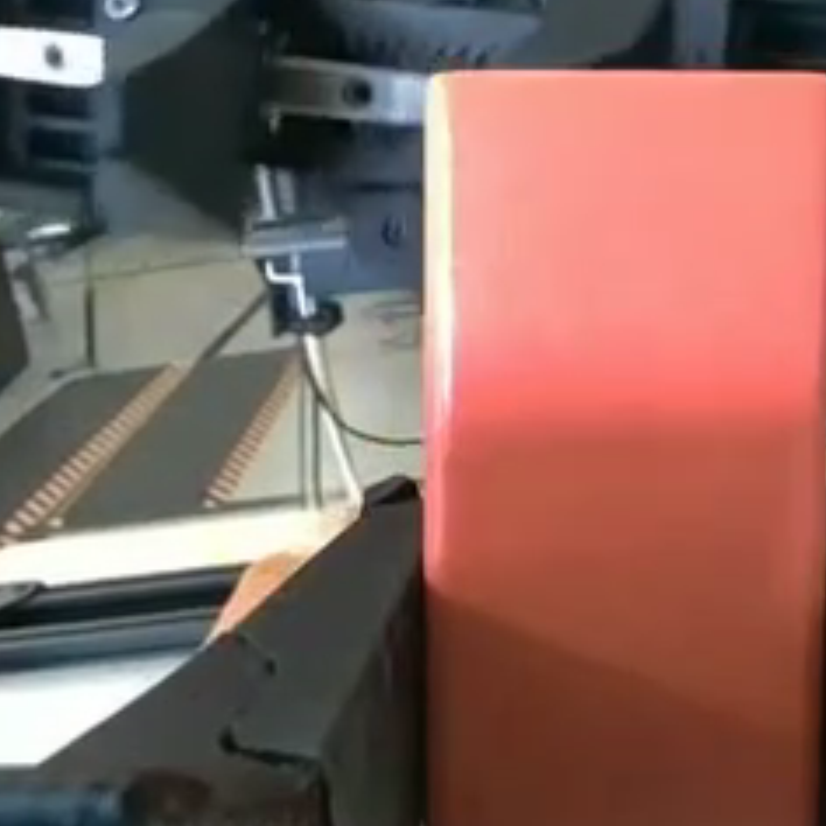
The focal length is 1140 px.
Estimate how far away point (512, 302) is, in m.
0.081
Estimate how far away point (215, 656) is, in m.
0.071
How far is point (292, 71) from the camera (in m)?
0.211
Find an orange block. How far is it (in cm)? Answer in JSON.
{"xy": [624, 183], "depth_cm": 8.0}
